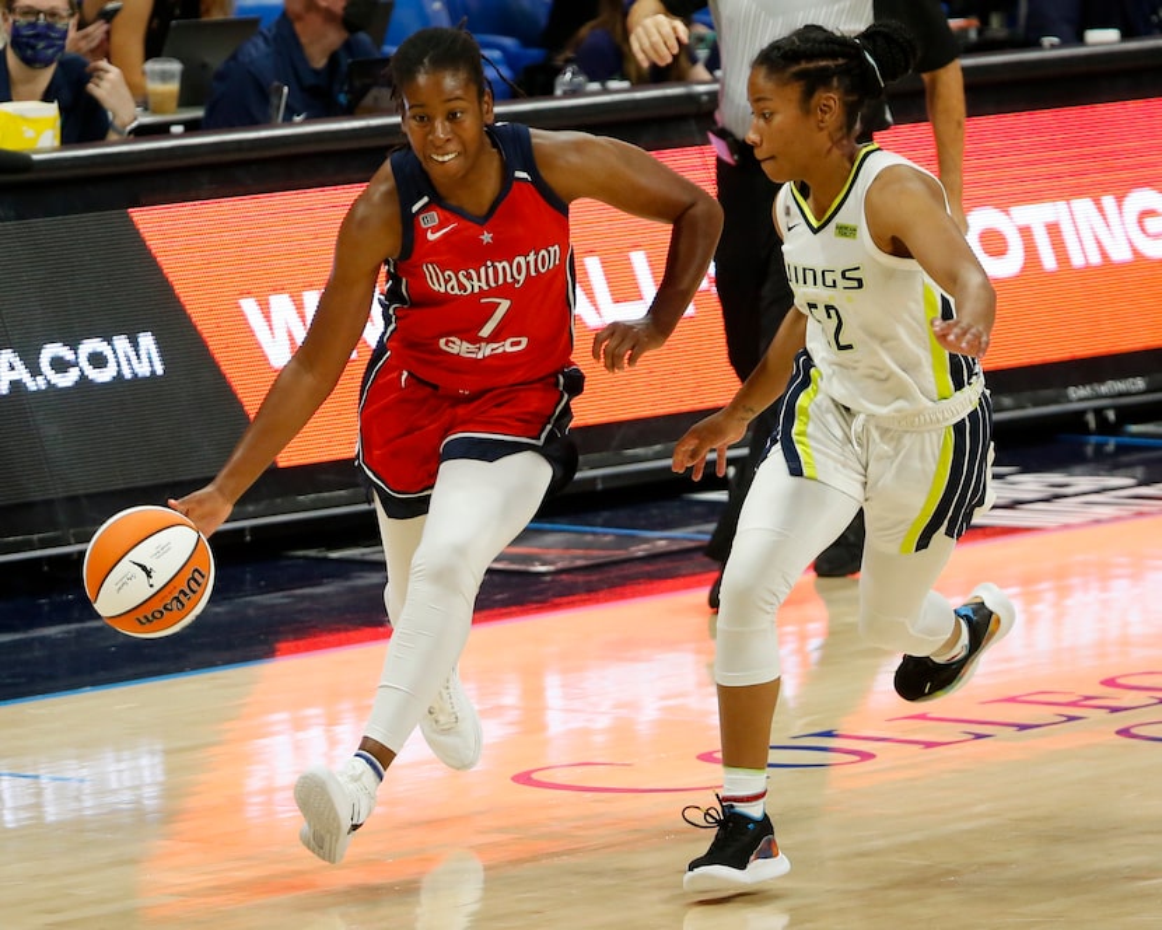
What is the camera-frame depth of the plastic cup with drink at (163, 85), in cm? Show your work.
Edges: (163, 57), (163, 114)
Actual span parallel to the image plane ≈ 25.0 cm
Apparent span = 114 − 57 = 57 px
Focal length ≈ 4430 px
Depth = focal length × actual span ÷ apparent span = 4430 × 25.0 ÷ 57 = 1943.0 cm
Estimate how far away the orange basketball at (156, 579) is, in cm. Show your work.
Edges: (82, 571), (215, 571)
Actual span parallel to the image plane ≈ 28.8 cm
Apparent span = 215 − 82 = 133 px
Depth = focal length × actual span ÷ apparent span = 4430 × 28.8 ÷ 133 = 959.3 cm
